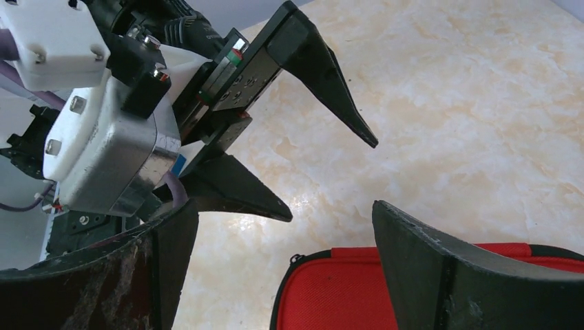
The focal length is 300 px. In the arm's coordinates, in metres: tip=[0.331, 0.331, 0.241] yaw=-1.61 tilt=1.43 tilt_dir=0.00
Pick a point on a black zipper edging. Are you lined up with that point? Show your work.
Black zipper edging: at (299, 259)
Going straight down, the gripper lands at: (319, 268)
Gap right in the picture: about -0.018 m
Gap up in the picture: about 0.009 m
Picture right, in the arm's axes = (cos(yaw), sin(yaw)) = (cos(-1.61), sin(-1.61)) = (-0.039, -0.999)
Picture up, in the arm's axes = (-sin(yaw), cos(yaw)) = (0.999, -0.039)
Move = gap right * picture right + gap up * picture up = -0.018 * (-0.039, -0.999) + 0.009 * (0.999, -0.039) = (0.010, 0.018) m
New position = tip + move = (0.331, 0.331) + (0.010, 0.018) = (0.341, 0.349) m
Length of the move = sqrt(0.010^2 + 0.018^2) = 0.021 m
Lined up (within 0.02 m)? 0.021 >= 0.02, so no
